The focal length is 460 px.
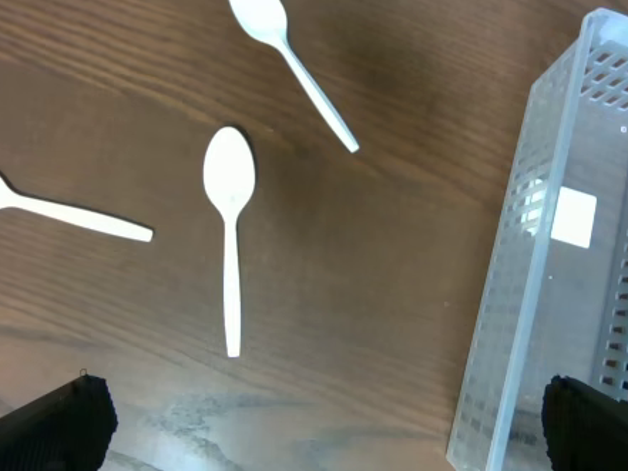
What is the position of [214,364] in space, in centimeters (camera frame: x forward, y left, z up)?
(33.7, 7.2, -9.4)

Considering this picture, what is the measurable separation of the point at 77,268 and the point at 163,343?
0.271ft

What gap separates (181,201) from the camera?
0.350 m

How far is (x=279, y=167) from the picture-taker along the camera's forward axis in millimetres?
361

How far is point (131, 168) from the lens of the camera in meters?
0.350

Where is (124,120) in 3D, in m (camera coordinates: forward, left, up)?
(0.355, 0.144, 0.088)

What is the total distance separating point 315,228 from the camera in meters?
0.358

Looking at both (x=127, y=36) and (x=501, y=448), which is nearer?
(x=501, y=448)

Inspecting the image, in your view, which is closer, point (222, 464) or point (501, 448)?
point (501, 448)

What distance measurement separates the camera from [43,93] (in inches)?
13.84

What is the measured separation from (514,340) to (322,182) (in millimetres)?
178

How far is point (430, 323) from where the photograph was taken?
356 mm

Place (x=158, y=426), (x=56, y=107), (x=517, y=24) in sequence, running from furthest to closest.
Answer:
(x=517, y=24)
(x=56, y=107)
(x=158, y=426)

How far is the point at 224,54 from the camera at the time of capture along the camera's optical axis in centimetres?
37.0

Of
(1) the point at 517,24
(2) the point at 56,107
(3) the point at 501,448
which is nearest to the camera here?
(3) the point at 501,448

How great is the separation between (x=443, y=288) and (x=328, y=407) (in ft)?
0.417

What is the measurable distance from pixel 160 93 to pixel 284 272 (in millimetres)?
169

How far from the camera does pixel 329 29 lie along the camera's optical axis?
382 mm

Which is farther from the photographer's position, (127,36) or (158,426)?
(127,36)

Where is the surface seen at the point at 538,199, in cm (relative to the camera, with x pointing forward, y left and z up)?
(30.9, -15.2, 2.4)

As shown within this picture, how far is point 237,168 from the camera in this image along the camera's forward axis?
35.1 centimetres

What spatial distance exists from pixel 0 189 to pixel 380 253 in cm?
28.3

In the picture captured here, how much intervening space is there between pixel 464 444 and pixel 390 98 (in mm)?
268
